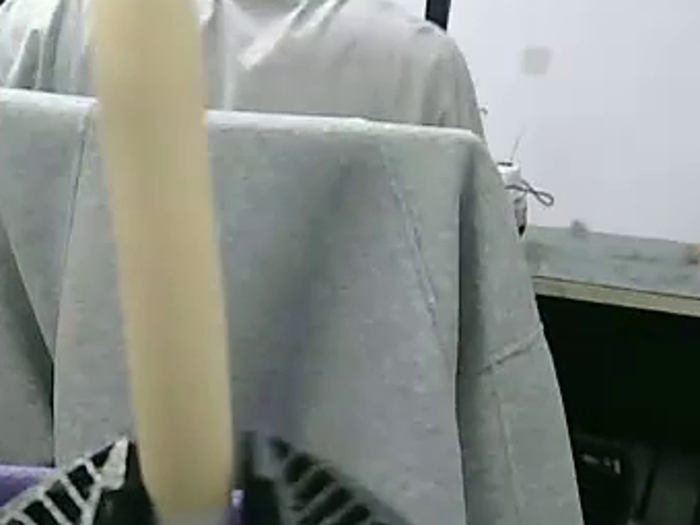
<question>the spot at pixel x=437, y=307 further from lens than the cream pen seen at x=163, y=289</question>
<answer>Yep</answer>
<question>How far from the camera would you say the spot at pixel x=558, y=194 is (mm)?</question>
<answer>Roughly 1785 millimeters</answer>
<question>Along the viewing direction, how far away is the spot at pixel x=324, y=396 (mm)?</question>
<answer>Roughly 520 millimeters</answer>
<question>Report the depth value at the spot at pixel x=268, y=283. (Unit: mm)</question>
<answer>Roughly 521 millimeters</answer>
